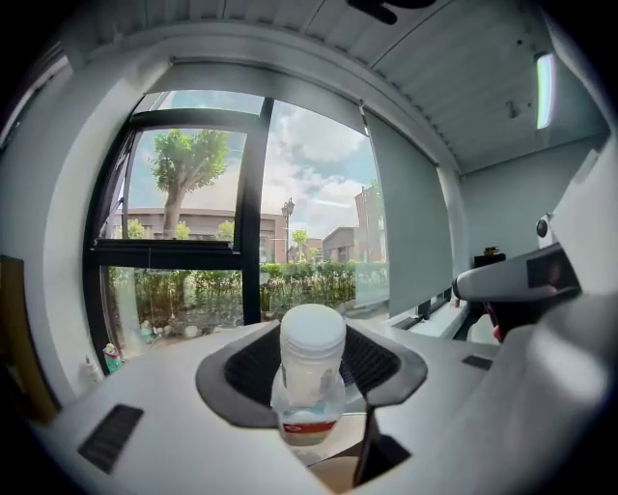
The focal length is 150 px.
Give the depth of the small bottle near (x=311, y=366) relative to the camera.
Somewhere near 2.9 inches.
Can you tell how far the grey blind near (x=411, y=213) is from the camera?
About 44.4 inches from the camera.
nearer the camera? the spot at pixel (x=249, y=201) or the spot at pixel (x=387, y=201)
The spot at pixel (x=249, y=201) is nearer.
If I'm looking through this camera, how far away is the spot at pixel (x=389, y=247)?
Roughly 36.9 inches.
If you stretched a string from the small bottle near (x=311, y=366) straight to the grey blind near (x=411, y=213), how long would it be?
It comes to 56.9 inches.
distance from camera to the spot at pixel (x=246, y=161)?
About 25.2 inches from the camera.
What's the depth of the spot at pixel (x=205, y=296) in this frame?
About 24.4 inches.
